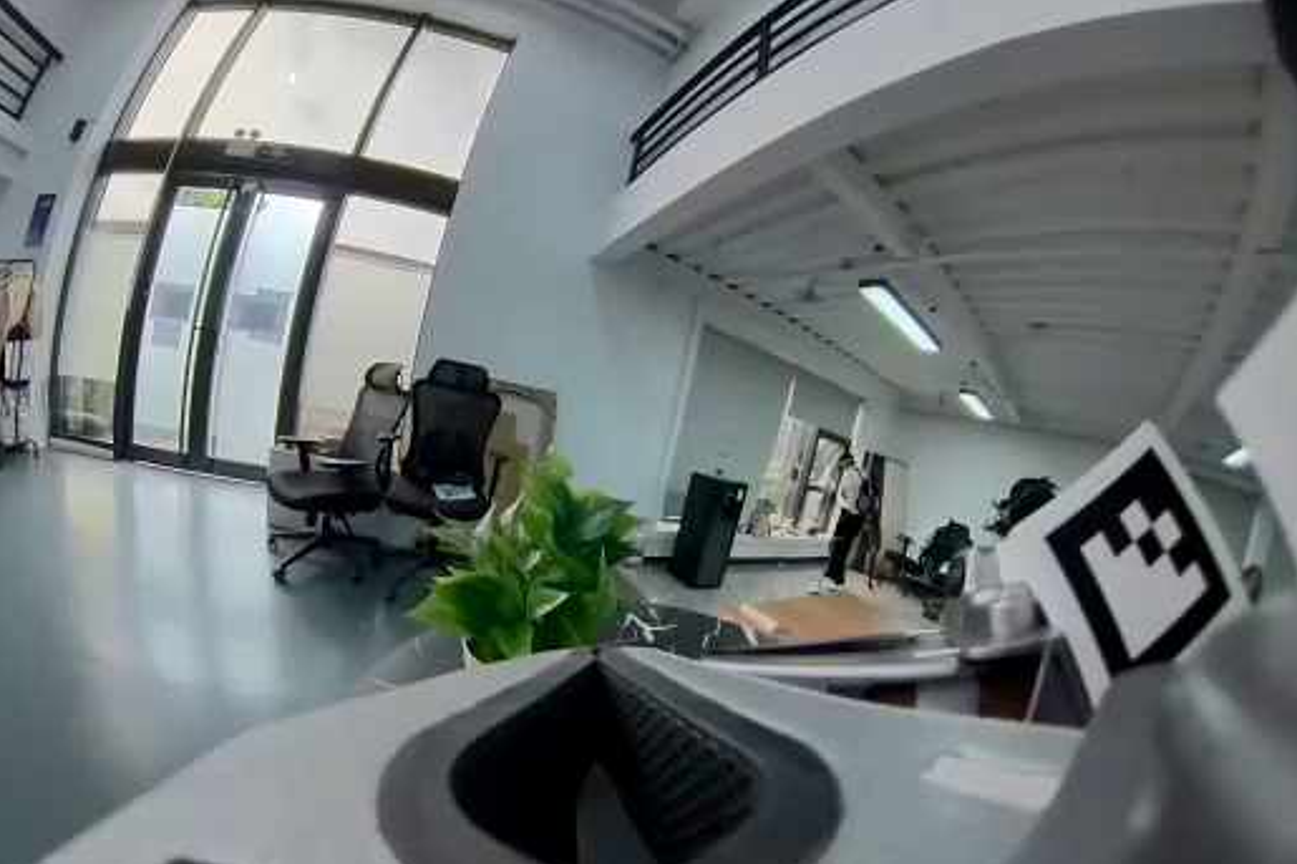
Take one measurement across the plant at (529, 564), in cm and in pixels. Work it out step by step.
Real size ≈ 20.4 cm
Edge pixels: (473, 650), (576, 492)
Size in pixels = √((576 - 473)² + (650 - 492)²) = 189 px
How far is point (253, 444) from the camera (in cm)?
244.5
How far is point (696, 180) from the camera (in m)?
1.693
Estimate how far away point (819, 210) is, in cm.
188.4
